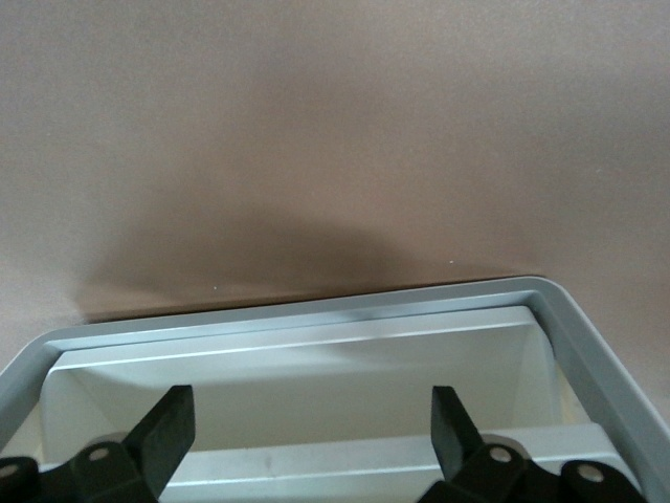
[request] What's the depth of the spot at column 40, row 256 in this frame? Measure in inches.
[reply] Close to 8.4 in.
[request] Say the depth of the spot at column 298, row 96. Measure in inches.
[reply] Depth: 6.3 in.
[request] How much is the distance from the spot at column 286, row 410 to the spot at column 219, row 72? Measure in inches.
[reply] Approximately 6.9 in.
